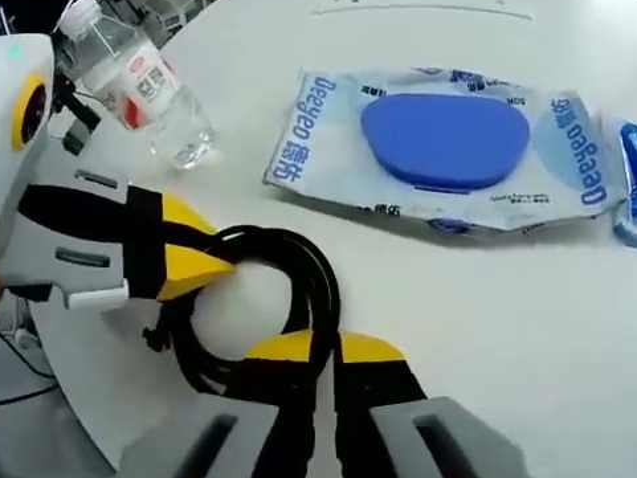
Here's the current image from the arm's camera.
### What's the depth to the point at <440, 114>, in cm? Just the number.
15.0

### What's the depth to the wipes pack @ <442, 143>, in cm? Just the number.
14.2

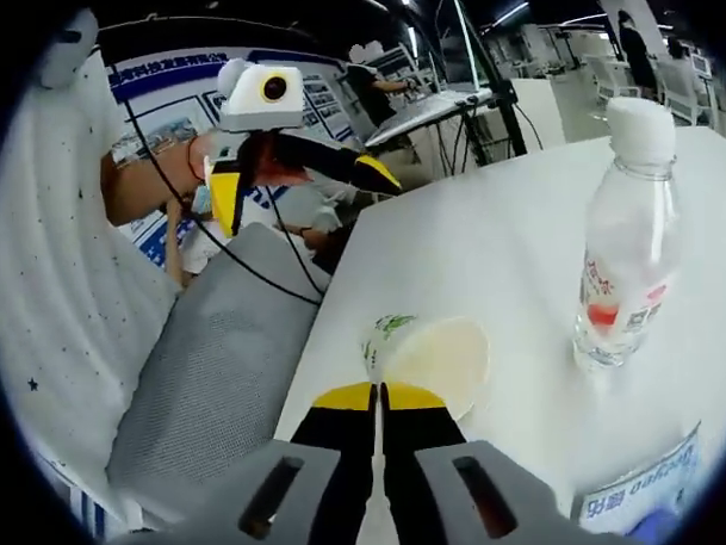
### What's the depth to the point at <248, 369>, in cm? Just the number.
26.3

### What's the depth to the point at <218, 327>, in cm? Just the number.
26.6

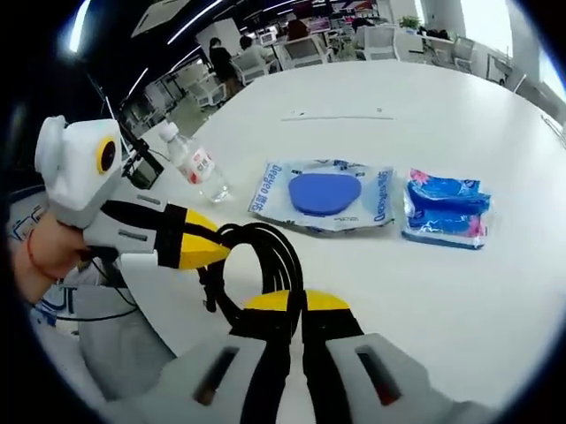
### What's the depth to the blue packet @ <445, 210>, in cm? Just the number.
17.9

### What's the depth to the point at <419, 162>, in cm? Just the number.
25.2

